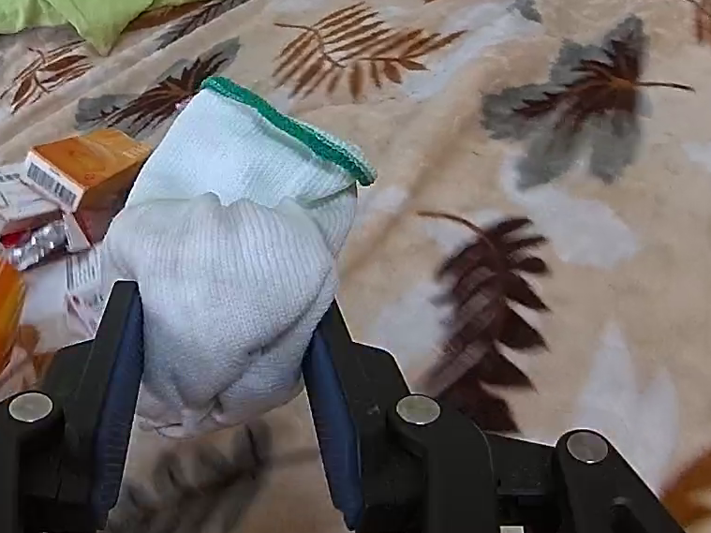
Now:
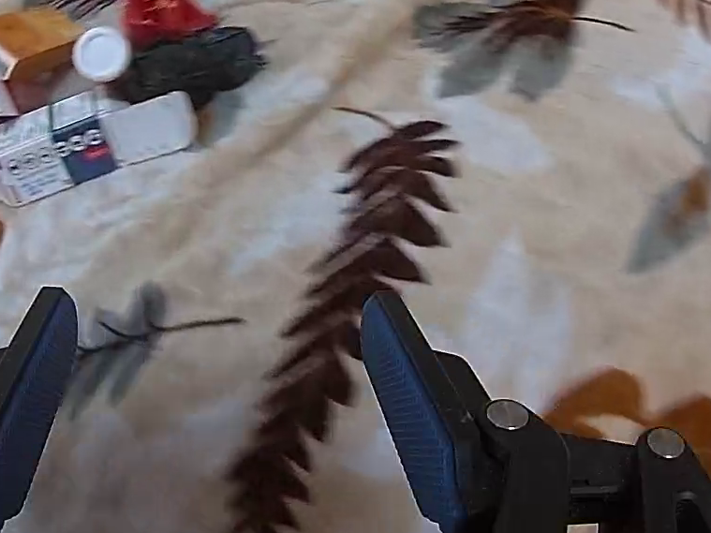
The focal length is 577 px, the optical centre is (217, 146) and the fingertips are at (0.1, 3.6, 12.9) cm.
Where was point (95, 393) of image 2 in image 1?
[204, 532]
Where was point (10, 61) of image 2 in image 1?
[77, 190]
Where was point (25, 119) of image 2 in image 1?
[98, 249]
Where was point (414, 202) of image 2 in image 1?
[511, 305]
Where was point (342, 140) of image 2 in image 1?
[429, 248]
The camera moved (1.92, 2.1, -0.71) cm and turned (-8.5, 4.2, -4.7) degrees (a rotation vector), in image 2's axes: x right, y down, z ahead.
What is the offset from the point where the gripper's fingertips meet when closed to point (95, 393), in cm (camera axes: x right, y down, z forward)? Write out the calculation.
In image 1: (204, 532)
Lens distortion: too large to triangulate
Depth by eye ≈ 22.3 cm
Right of the camera ≈ -5.2 cm
Down from the camera ≈ 10.4 cm
Offset = (right, down, depth) - fingertips = (-5.2, 10.4, 22.3) - (0.1, 3.6, 12.9) = (-5.3, 6.8, 9.4) cm
Between the fingers? no
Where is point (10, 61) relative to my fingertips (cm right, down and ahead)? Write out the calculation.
In image 1: (77, 190)
Lens distortion: too large to triangulate
Depth by eye ≈ 33.3 cm
Right of the camera ≈ -12.6 cm
Down from the camera ≈ -5.2 cm
Offset = (right, down, depth) - fingertips = (-12.6, -5.2, 33.3) - (0.1, 3.6, 12.9) = (-12.7, -8.8, 20.4) cm
Between the fingers? no
